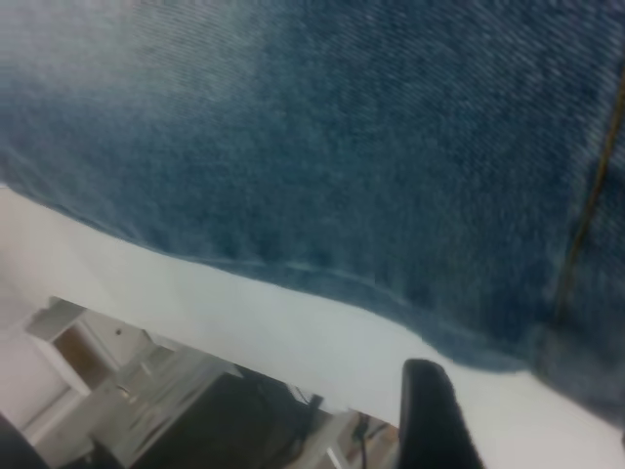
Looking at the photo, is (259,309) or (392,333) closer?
(392,333)

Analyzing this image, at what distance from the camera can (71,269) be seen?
34.9cm

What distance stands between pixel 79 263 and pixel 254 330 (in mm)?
145

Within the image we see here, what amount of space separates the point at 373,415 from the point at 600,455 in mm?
94

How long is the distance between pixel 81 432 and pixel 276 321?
1.002m

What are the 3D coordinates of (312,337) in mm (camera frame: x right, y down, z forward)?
(2, 34, 206)

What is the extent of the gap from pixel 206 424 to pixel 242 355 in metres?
0.998

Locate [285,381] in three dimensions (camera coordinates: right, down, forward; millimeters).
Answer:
(-9, 58, 242)

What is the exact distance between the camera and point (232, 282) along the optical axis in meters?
0.220

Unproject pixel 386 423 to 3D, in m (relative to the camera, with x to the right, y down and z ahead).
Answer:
(0.027, 0.063, 0.206)

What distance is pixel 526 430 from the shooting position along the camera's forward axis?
154 millimetres

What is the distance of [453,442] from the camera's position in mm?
92

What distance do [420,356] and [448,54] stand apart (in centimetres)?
9.4

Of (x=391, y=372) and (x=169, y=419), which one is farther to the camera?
(x=169, y=419)

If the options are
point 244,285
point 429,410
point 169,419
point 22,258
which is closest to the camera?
point 429,410

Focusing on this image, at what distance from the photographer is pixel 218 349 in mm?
270

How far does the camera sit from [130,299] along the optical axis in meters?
0.311

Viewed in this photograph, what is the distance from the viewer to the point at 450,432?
95 millimetres

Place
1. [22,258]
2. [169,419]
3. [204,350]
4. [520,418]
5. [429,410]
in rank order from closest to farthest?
[429,410] → [520,418] → [204,350] → [22,258] → [169,419]

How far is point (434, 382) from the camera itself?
4.39 inches

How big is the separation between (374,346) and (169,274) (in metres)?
0.109

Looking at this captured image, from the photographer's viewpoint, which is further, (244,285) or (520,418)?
(244,285)

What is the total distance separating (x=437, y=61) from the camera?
101mm
